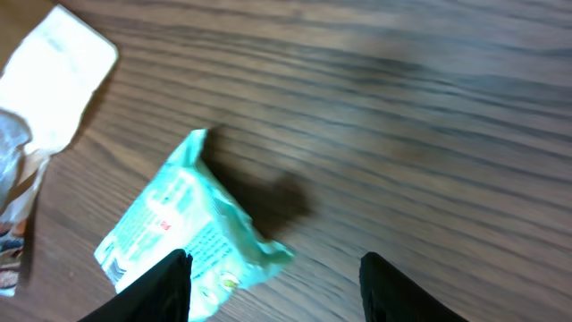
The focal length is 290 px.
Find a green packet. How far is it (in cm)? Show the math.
Location: (183, 215)
Endpoints: (145, 188), (224, 301)
Apparent size = √((224 − 145)² + (301 − 188)²) = 138 px
Physical size ≈ 6.8 cm
Depth = focal length × physical size / apparent size = 290 × 6.8 / 138 = 14.3 cm
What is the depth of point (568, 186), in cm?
11.3
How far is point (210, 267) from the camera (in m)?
0.134
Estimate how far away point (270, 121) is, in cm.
14.6
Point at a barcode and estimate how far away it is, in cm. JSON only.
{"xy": [113, 272], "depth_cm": 16.4}
